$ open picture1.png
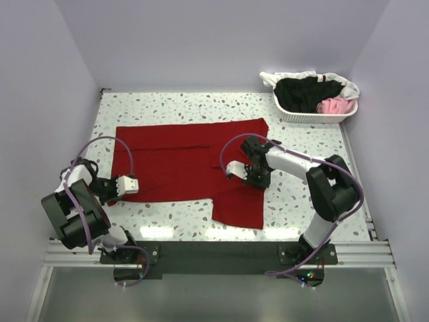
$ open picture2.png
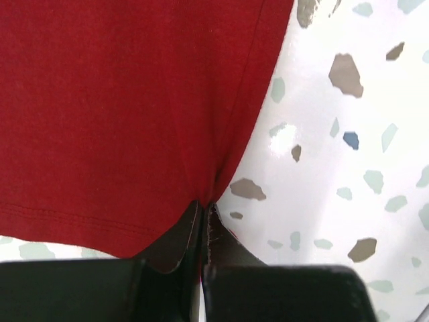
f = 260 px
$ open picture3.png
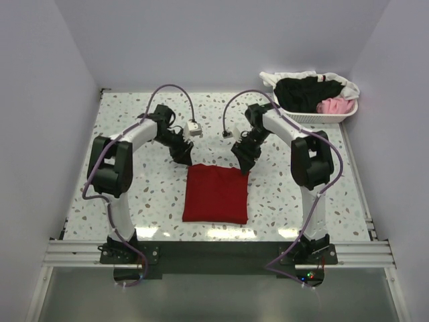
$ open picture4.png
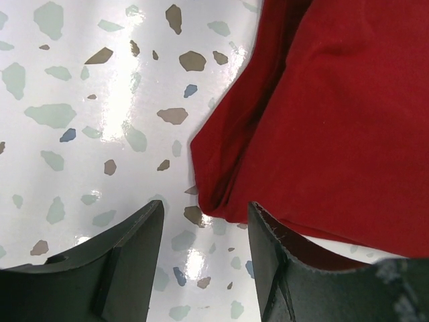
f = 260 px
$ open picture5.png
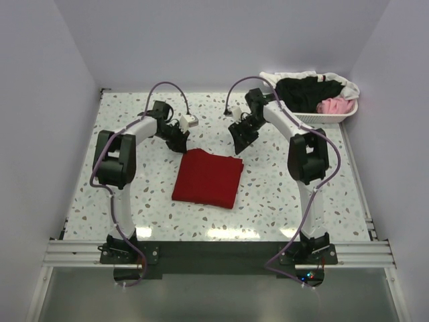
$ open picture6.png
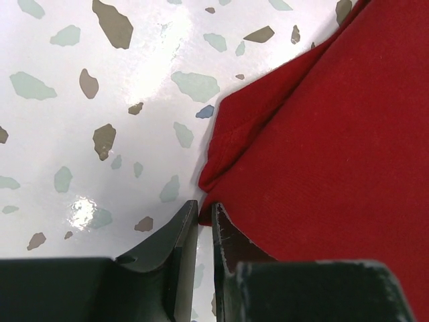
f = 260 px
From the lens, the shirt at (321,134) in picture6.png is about 15.8 centimeters away.
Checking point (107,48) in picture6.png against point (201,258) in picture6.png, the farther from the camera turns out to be point (201,258) in picture6.png.
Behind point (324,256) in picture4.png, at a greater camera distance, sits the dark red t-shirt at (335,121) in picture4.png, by 12.4 centimeters.
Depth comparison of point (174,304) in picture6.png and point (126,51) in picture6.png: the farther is point (126,51) in picture6.png.
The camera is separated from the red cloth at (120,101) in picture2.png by 13.0 centimeters.
